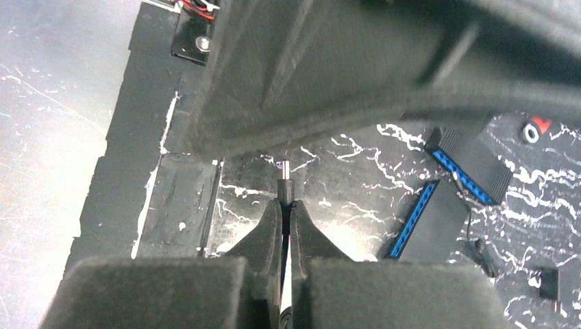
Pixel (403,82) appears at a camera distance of 8 centimeters.
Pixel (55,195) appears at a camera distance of 28 centimeters.
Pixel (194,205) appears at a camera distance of 32 centimeters.
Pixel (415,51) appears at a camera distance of 7 centimeters.
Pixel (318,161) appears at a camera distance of 38 centimeters.
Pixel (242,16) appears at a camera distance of 9 centimeters.
